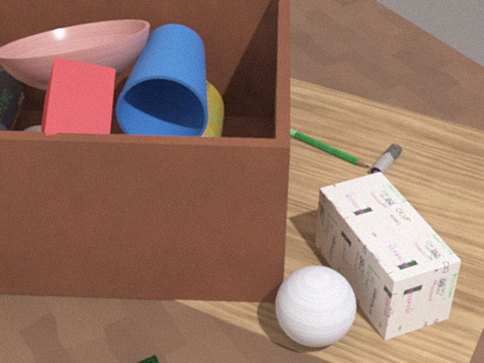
* **Distance (the ball located at [315, 306], the battery located at [386, 159]):** 27.5 centimeters
* **closer one (the ball located at [315, 306], the pencil located at [327, 148]):** the ball
* **nearest to cam (the battery located at [386, 159]|the surface at [234, 296]):** the surface at [234, 296]
* **distance between the bowl located at [72, 41] and the pencil located at [327, 148]:** 29.2 centimeters
